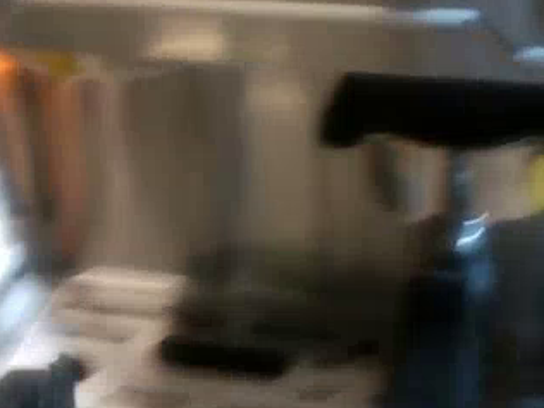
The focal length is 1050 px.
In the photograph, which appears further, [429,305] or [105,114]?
[105,114]

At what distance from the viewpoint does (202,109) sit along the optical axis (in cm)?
38.8

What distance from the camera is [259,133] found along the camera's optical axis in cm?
38.7

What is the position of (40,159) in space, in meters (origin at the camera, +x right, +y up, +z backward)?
(-0.092, 0.018, -0.422)

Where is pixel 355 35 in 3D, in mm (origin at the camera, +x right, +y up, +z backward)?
(19, 38, -235)

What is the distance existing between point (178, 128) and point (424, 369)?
0.163 metres

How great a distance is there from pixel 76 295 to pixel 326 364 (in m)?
0.118

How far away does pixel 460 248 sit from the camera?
30.8 cm

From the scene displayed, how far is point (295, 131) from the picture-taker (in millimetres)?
384

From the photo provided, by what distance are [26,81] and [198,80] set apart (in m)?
0.070

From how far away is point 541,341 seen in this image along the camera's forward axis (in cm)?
40.9

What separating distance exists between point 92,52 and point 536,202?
0.435ft

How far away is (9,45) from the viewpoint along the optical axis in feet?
0.848

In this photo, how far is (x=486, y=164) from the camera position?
0.967 ft

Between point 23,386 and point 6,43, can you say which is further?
point 6,43

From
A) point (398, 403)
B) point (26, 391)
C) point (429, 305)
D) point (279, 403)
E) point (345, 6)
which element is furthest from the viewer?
point (279, 403)

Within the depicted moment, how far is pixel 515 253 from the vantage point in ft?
1.283

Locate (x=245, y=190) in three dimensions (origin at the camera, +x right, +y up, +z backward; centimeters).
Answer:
(-1.0, 0.5, -40.2)

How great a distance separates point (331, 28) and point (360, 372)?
202 millimetres

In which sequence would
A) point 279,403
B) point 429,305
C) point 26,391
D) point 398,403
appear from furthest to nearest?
point 279,403 > point 429,305 > point 398,403 > point 26,391

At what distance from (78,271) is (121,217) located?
4.5 centimetres

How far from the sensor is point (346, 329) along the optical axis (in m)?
0.428

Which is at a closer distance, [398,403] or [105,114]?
[398,403]
